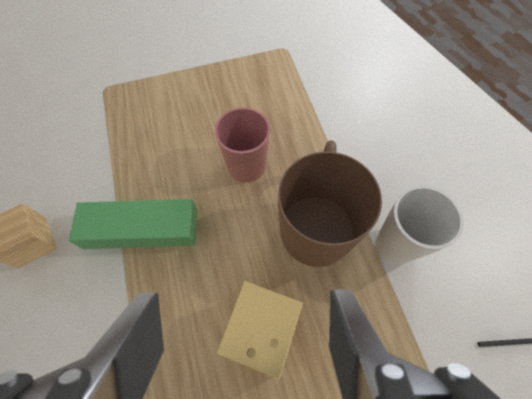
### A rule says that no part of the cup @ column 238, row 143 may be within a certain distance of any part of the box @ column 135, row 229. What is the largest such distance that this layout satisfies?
about 5 centimeters

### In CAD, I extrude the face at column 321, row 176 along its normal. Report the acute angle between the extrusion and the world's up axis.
about 87 degrees

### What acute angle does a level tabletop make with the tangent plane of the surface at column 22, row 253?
about 90 degrees

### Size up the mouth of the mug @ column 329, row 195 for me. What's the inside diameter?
about 9 centimeters

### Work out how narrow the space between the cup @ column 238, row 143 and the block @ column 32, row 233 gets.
about 20 centimeters

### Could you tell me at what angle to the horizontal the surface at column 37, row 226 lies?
about 90 degrees

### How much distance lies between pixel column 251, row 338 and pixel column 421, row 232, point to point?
about 20 centimeters

